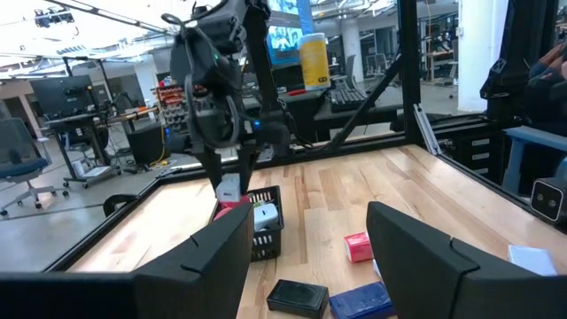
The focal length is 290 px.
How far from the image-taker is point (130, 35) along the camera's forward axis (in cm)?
419.3

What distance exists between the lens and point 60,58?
13.366 ft

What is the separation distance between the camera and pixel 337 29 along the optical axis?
156.59 inches

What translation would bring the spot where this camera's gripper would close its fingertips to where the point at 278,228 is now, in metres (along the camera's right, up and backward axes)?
(-0.020, -0.069, -0.275)

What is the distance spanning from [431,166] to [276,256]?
396 millimetres

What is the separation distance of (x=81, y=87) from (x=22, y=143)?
0.892 m

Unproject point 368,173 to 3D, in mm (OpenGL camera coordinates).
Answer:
(180, -24, -623)

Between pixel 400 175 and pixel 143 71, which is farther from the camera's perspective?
pixel 143 71

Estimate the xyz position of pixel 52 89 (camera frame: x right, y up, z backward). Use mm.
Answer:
(-2692, 836, -3277)

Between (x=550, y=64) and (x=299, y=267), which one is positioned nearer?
(x=299, y=267)

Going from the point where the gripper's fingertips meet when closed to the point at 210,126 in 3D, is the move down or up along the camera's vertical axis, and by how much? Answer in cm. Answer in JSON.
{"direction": "up", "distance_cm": 6.6}

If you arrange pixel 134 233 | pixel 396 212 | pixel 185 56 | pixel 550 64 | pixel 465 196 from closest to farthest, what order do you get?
pixel 396 212, pixel 185 56, pixel 465 196, pixel 134 233, pixel 550 64

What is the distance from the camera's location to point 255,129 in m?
0.433

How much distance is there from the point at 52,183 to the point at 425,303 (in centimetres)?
460.8

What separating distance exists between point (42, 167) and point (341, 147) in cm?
376.8

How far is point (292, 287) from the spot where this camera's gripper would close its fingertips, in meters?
0.241

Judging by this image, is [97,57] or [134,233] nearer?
[134,233]

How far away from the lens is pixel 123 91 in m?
4.301

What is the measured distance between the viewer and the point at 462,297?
0.058 m

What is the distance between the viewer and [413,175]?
22.41 inches

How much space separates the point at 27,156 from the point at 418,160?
13.494 feet

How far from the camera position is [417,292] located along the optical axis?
0.074 metres

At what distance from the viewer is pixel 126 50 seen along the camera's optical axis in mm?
4234

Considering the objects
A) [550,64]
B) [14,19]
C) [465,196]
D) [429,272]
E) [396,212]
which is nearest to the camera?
[429,272]

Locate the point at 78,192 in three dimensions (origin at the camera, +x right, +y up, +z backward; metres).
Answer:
(-2.452, -0.359, -3.358)

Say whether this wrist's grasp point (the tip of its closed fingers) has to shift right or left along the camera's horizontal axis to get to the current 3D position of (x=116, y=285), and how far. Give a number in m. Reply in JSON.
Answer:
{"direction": "left", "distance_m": 0.031}

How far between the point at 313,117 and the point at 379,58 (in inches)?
135.43
